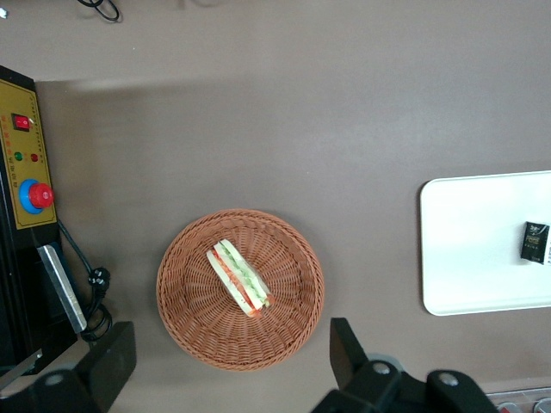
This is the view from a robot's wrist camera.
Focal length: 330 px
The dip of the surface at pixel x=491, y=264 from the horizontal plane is 0 degrees.
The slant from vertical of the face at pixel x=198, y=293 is 89 degrees.
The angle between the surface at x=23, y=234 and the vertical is 4 degrees.
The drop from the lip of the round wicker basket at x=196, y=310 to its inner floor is 4.5 centimeters.
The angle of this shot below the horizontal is 86 degrees.
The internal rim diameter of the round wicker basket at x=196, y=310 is 27.4 centimeters.
